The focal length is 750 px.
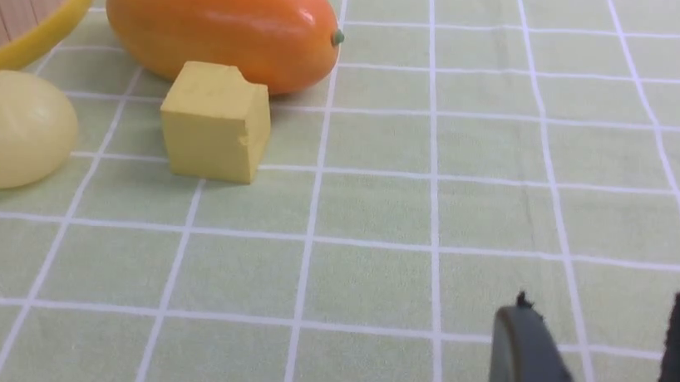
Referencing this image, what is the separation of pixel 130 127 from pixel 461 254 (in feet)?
0.52

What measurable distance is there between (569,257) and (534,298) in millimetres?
25

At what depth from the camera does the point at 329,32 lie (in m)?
0.33

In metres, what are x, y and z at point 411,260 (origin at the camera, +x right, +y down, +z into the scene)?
(0.026, 0.026, 0.281)

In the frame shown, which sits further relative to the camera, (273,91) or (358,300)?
(273,91)

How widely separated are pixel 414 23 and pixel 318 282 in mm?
182

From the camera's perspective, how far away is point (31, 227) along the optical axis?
29.3cm

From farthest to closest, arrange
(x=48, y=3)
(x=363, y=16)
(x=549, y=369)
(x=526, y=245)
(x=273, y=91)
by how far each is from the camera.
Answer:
(x=363, y=16), (x=48, y=3), (x=273, y=91), (x=526, y=245), (x=549, y=369)

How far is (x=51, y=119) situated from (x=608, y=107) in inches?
9.55

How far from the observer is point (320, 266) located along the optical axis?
0.28 m

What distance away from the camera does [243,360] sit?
0.821 ft

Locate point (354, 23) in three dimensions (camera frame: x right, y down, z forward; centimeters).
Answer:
(0.8, -8.9, 40.0)

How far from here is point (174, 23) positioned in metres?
0.33

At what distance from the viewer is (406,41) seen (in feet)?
1.27

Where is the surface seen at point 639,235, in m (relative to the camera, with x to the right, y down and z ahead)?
(0.113, 0.017, 0.291)

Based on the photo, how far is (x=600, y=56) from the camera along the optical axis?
14.84 inches

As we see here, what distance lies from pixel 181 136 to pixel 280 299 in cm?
8.0

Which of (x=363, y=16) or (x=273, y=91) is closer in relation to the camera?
(x=273, y=91)

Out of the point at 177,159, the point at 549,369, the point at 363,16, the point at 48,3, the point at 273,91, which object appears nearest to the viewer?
the point at 549,369

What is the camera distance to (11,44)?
0.36 meters

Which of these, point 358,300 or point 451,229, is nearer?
point 358,300

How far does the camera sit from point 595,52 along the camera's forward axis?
37.8 centimetres

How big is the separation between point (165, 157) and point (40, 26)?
0.11 metres
